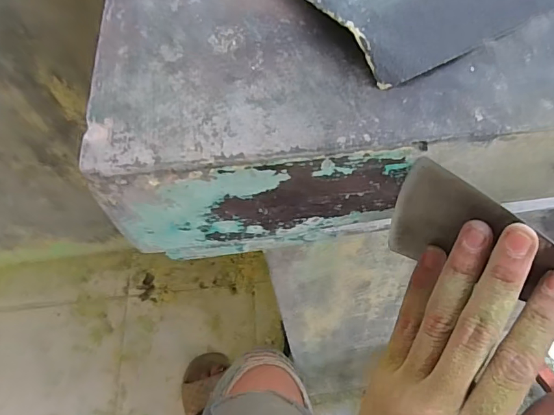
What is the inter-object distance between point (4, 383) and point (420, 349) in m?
1.161

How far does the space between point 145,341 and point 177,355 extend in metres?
0.089

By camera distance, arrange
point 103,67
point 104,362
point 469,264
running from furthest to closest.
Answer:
point 104,362
point 103,67
point 469,264

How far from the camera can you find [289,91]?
0.200 m

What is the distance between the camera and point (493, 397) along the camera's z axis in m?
0.173

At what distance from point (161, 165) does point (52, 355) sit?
1105 mm

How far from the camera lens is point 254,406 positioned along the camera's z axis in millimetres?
531

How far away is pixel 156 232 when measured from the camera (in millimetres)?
226

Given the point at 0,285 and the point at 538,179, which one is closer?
the point at 538,179

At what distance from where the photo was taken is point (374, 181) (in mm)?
205

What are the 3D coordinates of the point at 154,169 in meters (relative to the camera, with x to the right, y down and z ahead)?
(-0.046, -0.015, 0.187)

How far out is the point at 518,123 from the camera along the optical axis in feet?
0.595

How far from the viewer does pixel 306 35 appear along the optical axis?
0.711 feet

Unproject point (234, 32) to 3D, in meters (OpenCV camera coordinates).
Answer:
(-0.018, -0.083, 0.221)

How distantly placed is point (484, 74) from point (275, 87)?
0.097 meters

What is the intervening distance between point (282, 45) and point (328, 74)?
29mm

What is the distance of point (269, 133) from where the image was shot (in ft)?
0.623

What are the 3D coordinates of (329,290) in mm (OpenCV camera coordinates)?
(56, 85, 456)

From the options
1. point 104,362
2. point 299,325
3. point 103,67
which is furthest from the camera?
point 104,362

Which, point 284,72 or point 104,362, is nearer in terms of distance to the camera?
point 284,72

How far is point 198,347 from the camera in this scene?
1059 mm

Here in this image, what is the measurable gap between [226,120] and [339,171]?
0.052 metres

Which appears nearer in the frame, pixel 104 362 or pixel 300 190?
pixel 300 190
